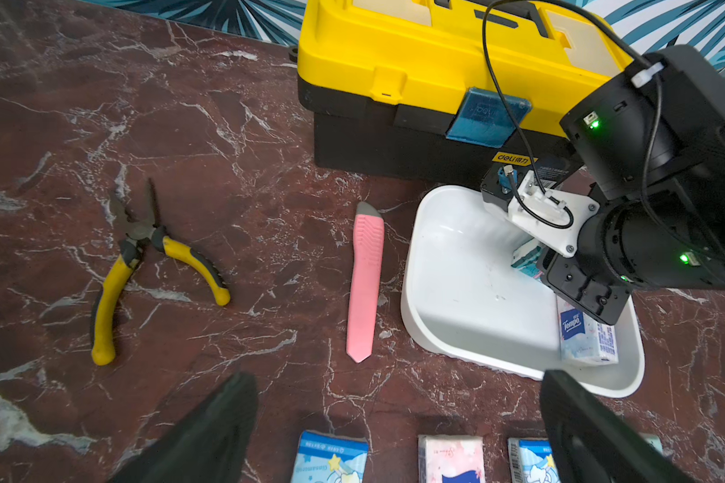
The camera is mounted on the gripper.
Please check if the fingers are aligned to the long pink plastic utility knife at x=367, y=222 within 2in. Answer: No.
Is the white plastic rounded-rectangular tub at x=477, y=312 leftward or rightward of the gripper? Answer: Right.
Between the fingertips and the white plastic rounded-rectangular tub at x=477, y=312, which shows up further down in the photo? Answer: The fingertips.
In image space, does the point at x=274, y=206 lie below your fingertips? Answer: No.
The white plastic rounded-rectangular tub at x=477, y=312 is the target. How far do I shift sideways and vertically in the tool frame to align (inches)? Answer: Right: 3.5in, down: 6.1in.
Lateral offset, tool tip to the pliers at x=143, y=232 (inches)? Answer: Left: 9.2in.
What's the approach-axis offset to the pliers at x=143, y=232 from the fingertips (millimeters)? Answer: 178mm.
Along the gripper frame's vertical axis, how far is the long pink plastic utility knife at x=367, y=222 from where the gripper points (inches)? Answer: Down: 2.9in.
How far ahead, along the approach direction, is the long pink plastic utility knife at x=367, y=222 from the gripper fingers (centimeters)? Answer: 23.6cm.
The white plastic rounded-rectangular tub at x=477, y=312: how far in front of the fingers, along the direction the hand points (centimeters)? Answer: 18.9cm.
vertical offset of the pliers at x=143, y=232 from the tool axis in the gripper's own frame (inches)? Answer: Down: 2.0in.
